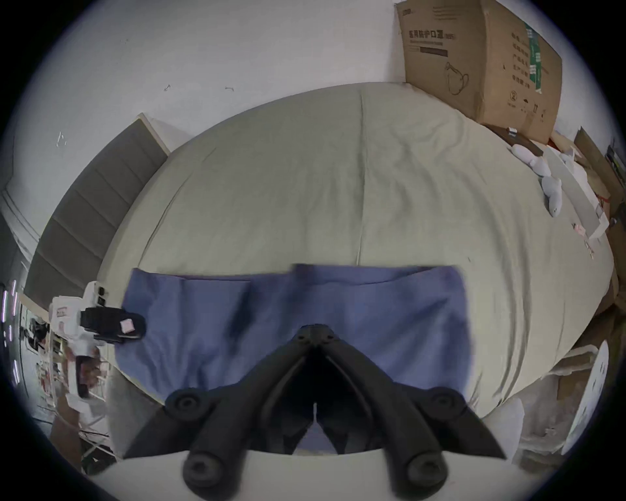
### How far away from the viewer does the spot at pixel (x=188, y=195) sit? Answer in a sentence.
The spot at pixel (x=188, y=195) is at a depth of 384 millimeters.

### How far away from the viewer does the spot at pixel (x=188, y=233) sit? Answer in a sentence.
The spot at pixel (x=188, y=233) is at a depth of 301 millimeters.

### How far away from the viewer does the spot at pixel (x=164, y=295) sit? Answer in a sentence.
The spot at pixel (x=164, y=295) is at a depth of 234 millimeters.

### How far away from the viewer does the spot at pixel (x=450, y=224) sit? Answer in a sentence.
The spot at pixel (x=450, y=224) is at a depth of 189 millimeters.

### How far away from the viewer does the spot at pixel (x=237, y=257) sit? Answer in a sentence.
The spot at pixel (x=237, y=257) is at a depth of 239 millimeters.

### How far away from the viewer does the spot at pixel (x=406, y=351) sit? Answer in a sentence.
The spot at pixel (x=406, y=351) is at a depth of 135 millimeters.

